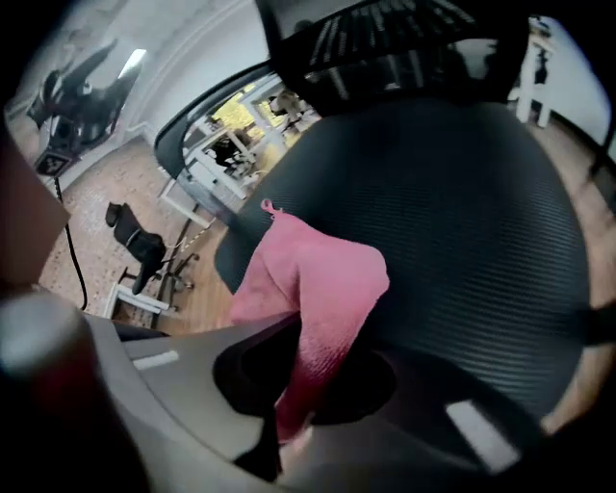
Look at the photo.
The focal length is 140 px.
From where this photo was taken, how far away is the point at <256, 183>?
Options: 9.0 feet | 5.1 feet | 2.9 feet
5.1 feet
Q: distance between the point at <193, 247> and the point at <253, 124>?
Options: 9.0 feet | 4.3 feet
9.0 feet
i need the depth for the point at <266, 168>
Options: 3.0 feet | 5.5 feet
5.5 feet
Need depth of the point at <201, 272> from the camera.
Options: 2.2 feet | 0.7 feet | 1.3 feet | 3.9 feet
3.9 feet
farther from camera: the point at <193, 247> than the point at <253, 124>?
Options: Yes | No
No
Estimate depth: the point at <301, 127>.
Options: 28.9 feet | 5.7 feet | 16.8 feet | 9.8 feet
5.7 feet
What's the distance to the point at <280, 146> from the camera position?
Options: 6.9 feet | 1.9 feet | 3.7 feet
3.7 feet
